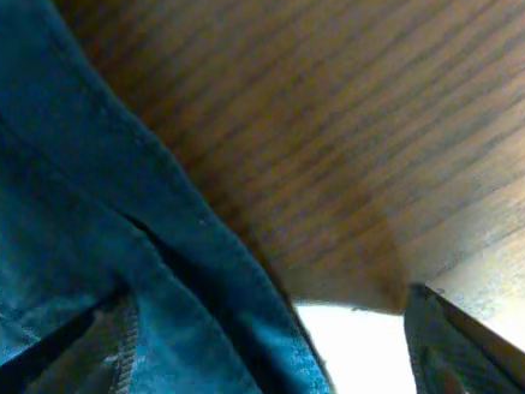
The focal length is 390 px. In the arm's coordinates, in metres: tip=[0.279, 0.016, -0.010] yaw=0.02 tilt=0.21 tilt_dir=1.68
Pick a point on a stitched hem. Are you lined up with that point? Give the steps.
Stitched hem: at (163, 261)
Going straight down, the gripper lands at: (267, 318)
Gap right in the picture ≈ -0.024 m
Gap up in the picture ≈ 0.016 m
Picture right, in the arm's axes = (cos(yaw), sin(yaw)) = (cos(0.02), sin(0.02)) = (1.000, 0.020)
Picture up, in the arm's axes = (-sin(yaw), cos(yaw)) = (-0.020, 1.000)
Move = gap right * picture right + gap up * picture up = -0.024 * (1.000, 0.020) + 0.016 * (-0.020, 1.000) = (-0.024, 0.016) m
New position = tip + move = (0.279, 0.016) + (-0.024, 0.016) = (0.255, 0.032) m
Length of the move = sqrt((-0.024)^2 + 0.016^2) = 0.029 m
Lined up (within 0.02 m)? 0.029 >= 0.02, so no
